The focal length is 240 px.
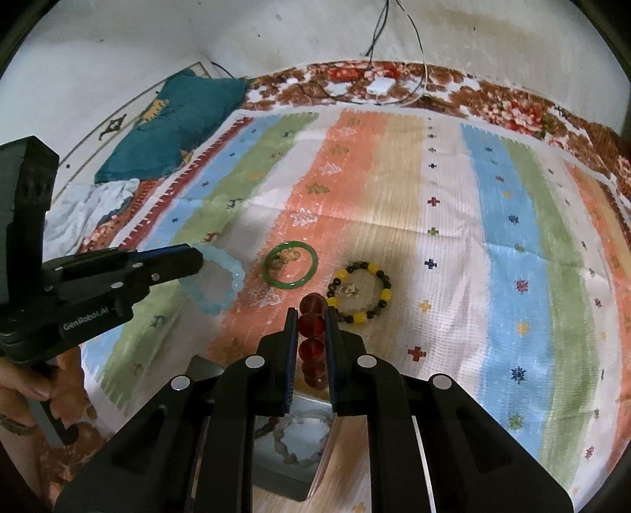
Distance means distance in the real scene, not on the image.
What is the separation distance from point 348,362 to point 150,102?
45.03 inches

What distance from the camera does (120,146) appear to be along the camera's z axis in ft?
1.883

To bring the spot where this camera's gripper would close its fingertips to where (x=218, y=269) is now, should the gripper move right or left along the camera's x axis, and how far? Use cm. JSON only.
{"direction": "left", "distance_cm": 7.2}

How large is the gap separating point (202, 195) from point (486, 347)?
548 mm

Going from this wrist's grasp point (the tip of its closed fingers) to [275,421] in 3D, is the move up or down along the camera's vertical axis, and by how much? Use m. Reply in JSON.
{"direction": "down", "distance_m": 0.129}

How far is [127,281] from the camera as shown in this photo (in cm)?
9.7

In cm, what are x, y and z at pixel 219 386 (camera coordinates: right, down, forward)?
(-3.0, 4.0, 6.5)

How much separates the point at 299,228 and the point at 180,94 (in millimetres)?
858

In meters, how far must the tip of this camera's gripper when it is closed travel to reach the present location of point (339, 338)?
0.037

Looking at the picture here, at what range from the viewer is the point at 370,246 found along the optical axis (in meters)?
0.315

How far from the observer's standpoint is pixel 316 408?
0.675 ft

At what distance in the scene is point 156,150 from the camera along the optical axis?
1.829ft

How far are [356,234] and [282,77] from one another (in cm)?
87.7

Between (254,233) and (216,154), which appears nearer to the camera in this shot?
(254,233)

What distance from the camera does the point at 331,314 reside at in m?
0.114

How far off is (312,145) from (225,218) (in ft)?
0.820

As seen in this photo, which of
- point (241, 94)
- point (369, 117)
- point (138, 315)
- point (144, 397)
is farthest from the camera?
point (241, 94)

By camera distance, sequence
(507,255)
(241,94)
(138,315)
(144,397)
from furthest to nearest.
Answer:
(241,94) → (138,315) → (507,255) → (144,397)

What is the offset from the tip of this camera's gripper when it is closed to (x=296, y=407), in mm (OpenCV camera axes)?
(-19, 112, 80)

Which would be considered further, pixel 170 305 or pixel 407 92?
pixel 407 92

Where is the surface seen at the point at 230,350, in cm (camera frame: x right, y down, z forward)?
(-9.9, 10.9, 26.1)

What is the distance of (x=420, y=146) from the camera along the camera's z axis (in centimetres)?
43.4

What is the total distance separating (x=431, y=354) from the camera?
0.219 metres

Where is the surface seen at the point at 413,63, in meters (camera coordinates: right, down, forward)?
(0.366, -0.718, 0.617)

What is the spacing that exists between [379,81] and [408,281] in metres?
0.755

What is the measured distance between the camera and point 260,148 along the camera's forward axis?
53.2 cm
